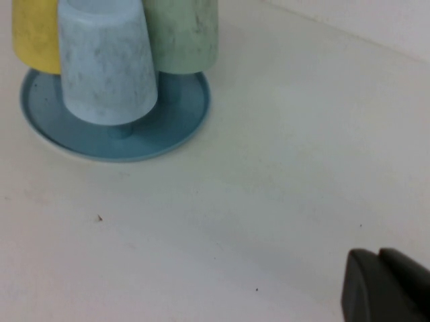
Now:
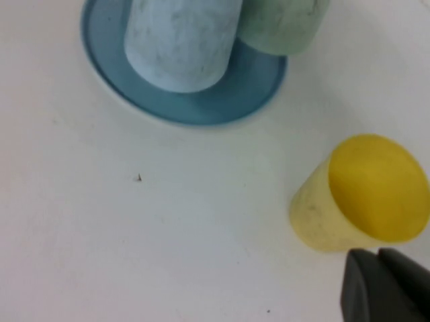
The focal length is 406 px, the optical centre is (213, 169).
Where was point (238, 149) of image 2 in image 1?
[191, 164]
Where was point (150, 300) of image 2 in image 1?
[152, 316]
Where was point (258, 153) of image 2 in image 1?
[210, 162]
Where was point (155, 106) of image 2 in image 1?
[104, 151]
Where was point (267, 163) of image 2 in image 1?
[221, 167]
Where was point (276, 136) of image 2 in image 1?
[221, 143]
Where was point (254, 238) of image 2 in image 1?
[232, 231]
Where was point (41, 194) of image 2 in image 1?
[18, 255]
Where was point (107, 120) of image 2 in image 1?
[64, 175]
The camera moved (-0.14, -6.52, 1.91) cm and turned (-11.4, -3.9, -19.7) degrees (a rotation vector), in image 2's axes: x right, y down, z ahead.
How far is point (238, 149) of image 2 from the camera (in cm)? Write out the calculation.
Match in image 1: (191, 164)
Lens distortion: small
Corrected for the turn = (191, 164) rotated by (11.4, 3.9, 19.7) degrees = (235, 81)
Parallax in y = 81 − 149 = -68 px
Pixels from centre = 81 − 169 = -88 px
Depth = (focal length × move down − pixels from centre × move ahead) ÷ parallax = (406 × (-6.52) − (-88) × 1.91) ÷ (-68) = (-2647.12 − (-168.08)) ÷ (-68) = -2479.04 ÷ (-68) = 36.5 cm
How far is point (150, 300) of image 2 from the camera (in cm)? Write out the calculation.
Match in image 1: (152, 316)
Lens distortion: small
Corrected for the turn = (152, 316) rotated by (11.4, 3.9, 19.7) degrees = (152, 208)
Parallax in y = 208 − 300 = -92 px
Pixels from centre = 208 − 169 = 39 px
Depth = (focal length × move down − pixels from centre × move ahead) ÷ parallax = (406 × (-6.52) − 39 × 1.91) ÷ (-92) = (-2647.12 − 74.49) ÷ (-92) = -2721.61 ÷ (-92) = 29.6 cm
